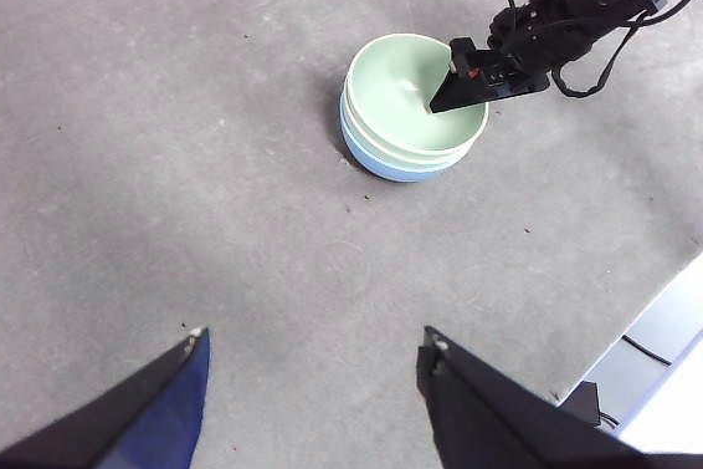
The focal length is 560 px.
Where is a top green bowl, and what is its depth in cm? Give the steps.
Location: (398, 71)
Endpoints: (375, 40), (449, 152)
Apparent span = sqrt((449 - 375)^2 + (152 - 40)^2) = 134 px
True span: about 13.5 cm
Depth = focal length * true span / apparent span = 560 * 13.5 / 134 = 56.4 cm
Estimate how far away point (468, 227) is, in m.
0.573
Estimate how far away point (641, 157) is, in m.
0.650
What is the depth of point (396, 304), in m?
0.524
